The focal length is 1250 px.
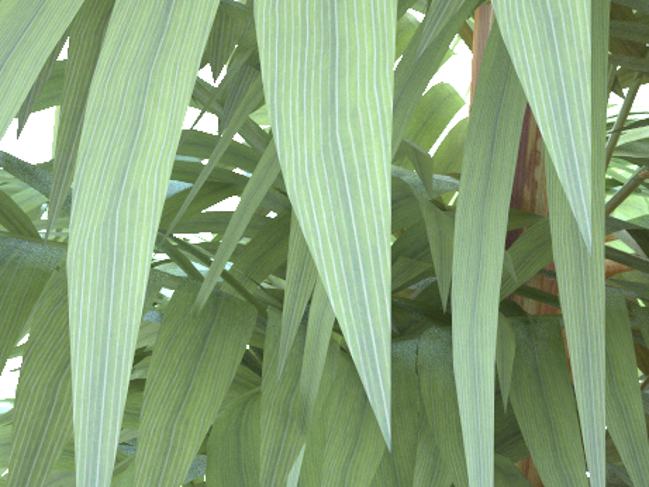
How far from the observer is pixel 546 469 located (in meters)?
0.27

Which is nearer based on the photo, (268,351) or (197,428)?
(197,428)

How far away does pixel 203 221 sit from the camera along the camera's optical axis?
36cm

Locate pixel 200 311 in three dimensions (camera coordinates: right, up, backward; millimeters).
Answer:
(-24, -13, -239)

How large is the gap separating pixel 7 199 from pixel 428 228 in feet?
0.28

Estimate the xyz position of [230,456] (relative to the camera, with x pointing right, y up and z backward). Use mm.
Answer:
(-20, -46, -270)

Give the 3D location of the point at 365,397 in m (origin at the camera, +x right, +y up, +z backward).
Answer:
(0.01, -0.03, -0.27)

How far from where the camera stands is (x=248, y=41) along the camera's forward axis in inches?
10.2

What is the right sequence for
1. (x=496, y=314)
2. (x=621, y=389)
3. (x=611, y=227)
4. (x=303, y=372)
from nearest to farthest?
1. (x=496, y=314)
2. (x=303, y=372)
3. (x=621, y=389)
4. (x=611, y=227)

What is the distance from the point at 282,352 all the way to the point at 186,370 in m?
0.02

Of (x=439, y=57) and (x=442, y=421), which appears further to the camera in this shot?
(x=442, y=421)

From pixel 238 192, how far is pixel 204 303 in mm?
116

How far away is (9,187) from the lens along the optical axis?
0.38 metres

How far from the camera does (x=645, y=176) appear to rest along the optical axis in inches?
15.3

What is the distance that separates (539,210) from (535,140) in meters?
0.02

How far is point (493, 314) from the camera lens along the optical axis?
0.65 ft

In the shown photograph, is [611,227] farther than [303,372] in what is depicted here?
Yes

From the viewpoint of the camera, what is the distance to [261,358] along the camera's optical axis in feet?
1.26

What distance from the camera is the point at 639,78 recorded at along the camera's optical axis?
0.44m

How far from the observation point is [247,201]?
0.76 ft

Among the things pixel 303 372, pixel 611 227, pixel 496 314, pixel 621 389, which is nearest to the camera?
pixel 496 314

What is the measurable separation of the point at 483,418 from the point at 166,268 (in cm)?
29

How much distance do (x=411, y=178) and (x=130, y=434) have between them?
0.14 m
